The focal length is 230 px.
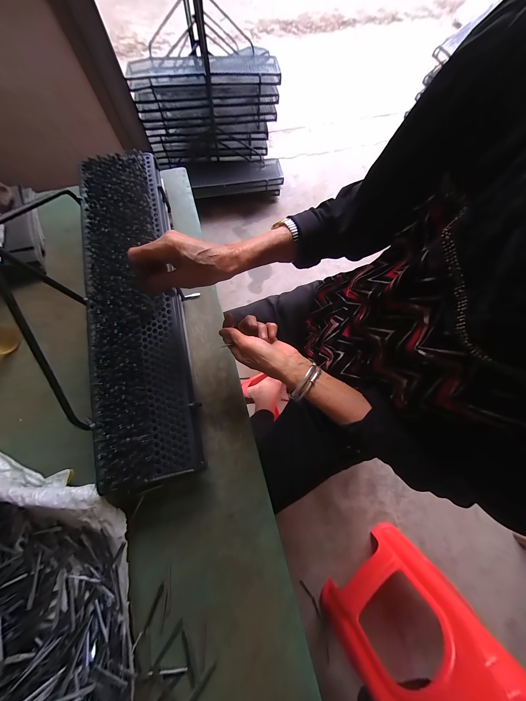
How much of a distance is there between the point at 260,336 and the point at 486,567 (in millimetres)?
1342

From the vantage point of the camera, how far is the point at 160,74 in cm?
89.3

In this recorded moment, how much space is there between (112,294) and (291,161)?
1493 millimetres

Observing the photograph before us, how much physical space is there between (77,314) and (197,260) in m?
0.340

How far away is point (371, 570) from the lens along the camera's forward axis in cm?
75.9

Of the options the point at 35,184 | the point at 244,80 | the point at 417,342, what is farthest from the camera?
the point at 35,184

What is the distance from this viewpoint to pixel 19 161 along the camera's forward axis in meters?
1.041

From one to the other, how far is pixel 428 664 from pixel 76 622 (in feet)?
3.669

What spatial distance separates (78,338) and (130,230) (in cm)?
22.9

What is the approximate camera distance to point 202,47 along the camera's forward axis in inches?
38.72

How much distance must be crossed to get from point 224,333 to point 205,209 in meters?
1.106

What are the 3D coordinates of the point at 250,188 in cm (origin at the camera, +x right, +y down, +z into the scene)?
(-6.5, -84.2, 116.9)

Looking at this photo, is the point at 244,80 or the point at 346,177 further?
the point at 346,177

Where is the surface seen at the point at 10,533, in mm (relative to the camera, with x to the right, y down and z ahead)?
(-390, 282, 347)

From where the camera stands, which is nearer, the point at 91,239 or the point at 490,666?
the point at 91,239

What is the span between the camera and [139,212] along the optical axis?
1.309 ft

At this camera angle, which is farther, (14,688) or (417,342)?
(14,688)

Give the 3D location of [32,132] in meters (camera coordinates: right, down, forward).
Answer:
(-1.032, -0.976, 1.008)

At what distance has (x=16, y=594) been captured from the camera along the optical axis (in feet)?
1.071

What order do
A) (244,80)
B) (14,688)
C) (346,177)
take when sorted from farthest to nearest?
(346,177) > (244,80) > (14,688)

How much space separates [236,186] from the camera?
115.5 centimetres

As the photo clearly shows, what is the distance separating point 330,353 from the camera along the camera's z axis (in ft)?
1.255

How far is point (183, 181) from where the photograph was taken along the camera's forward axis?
1.725ft
